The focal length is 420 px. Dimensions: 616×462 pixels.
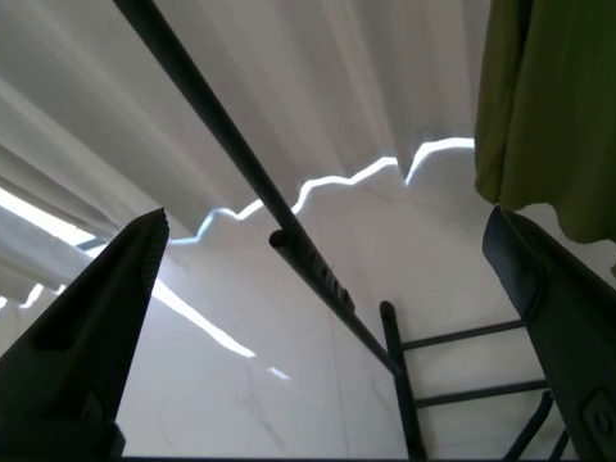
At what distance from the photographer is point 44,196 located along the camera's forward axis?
4.319 ft

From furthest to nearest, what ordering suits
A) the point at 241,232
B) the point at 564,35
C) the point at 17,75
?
1. the point at 241,232
2. the point at 17,75
3. the point at 564,35

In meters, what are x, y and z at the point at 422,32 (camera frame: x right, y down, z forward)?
(0.280, -0.486, 1.022)

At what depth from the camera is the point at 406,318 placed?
1142mm

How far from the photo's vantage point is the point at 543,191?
0.613 meters

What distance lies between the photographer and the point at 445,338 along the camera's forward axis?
1075mm

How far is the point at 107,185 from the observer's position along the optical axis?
130.2 centimetres

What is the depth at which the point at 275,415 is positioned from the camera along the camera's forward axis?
3.686ft

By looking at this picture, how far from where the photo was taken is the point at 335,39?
3.261 feet

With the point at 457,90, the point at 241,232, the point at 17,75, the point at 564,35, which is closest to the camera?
the point at 564,35

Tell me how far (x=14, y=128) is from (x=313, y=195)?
0.903 metres

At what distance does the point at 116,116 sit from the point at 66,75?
0.156 metres

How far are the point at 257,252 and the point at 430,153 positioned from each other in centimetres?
65.8

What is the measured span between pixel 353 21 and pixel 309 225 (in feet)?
2.134

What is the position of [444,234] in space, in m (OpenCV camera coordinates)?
(0.397, 0.010, 1.224)

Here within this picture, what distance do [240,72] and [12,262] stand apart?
44.02 inches

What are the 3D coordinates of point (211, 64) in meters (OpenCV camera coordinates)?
(-0.239, -0.409, 1.011)

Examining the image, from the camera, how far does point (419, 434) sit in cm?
97.1

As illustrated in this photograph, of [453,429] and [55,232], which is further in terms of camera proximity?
[55,232]

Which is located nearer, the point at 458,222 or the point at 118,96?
the point at 118,96

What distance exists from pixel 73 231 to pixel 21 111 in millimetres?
608

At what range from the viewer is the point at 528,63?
0.458 m

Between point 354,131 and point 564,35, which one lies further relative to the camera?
point 354,131
